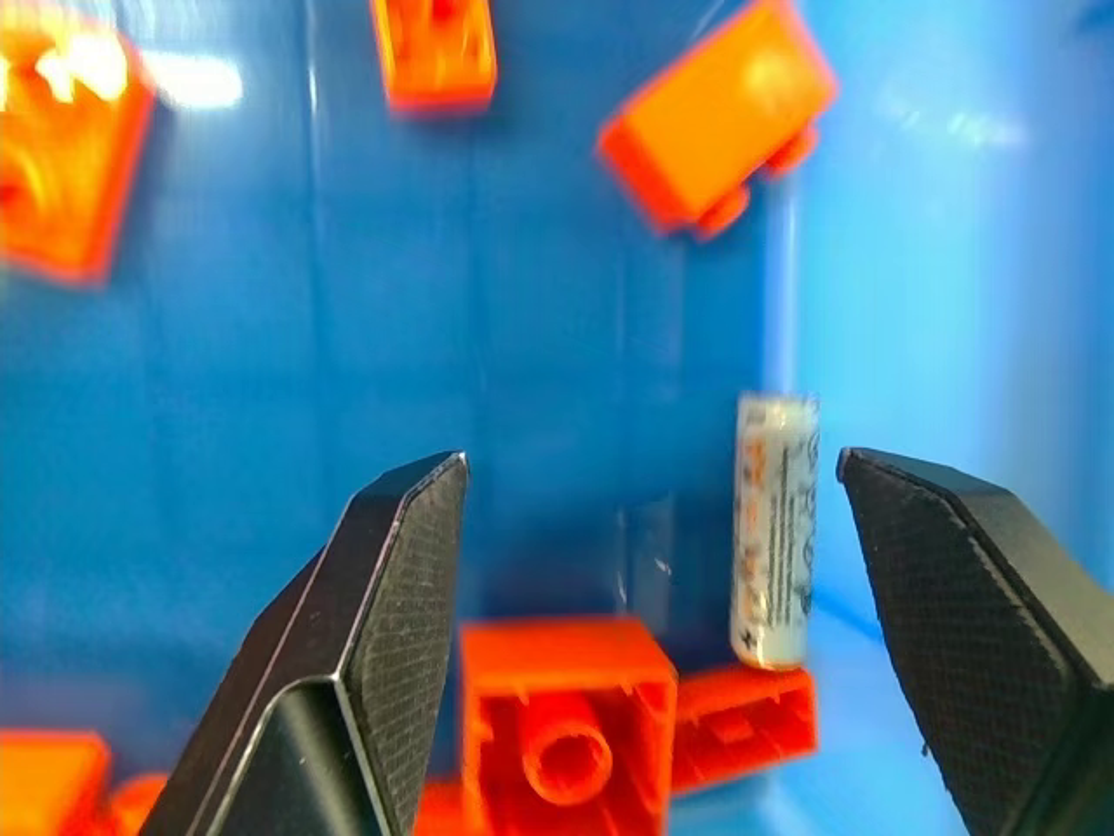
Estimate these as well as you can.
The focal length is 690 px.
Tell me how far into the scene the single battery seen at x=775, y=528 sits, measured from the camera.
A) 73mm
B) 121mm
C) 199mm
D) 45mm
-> B) 121mm
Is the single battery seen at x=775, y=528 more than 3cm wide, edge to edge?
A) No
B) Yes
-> A) No
